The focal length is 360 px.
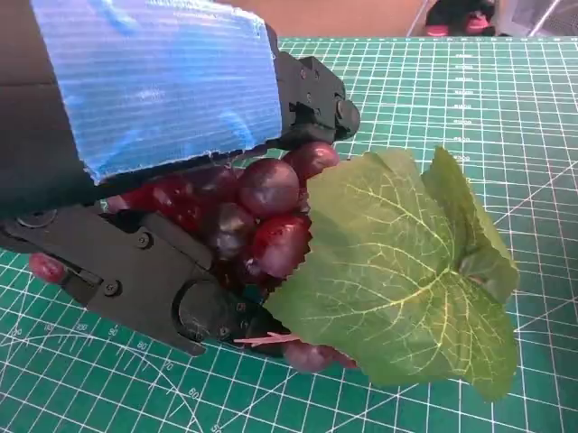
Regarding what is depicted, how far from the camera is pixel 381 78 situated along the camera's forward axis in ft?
0.879

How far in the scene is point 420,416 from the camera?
12.4 centimetres

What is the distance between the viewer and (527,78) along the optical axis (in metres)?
0.243

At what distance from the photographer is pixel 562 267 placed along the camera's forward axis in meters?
0.152

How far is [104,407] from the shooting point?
0.141 m

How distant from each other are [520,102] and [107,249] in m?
0.257

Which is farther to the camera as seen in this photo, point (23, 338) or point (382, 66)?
point (382, 66)

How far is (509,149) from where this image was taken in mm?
202

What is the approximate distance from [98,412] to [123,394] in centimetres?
1.1

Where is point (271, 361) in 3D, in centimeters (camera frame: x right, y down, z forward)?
(-0.7, 5.8, 14.4)

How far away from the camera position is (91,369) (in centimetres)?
15.2

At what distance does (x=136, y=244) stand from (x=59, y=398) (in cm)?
11.3

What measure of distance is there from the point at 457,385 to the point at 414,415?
0.020 meters

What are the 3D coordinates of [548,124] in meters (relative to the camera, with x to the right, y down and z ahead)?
(0.157, -0.056, 0.211)

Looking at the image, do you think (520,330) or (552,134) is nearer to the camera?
(520,330)

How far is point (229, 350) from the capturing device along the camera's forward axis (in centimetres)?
14.9

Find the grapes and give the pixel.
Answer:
[263, 212]

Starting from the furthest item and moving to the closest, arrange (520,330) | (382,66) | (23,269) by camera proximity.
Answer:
1. (382,66)
2. (23,269)
3. (520,330)

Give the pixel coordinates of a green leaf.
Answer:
[397,271]
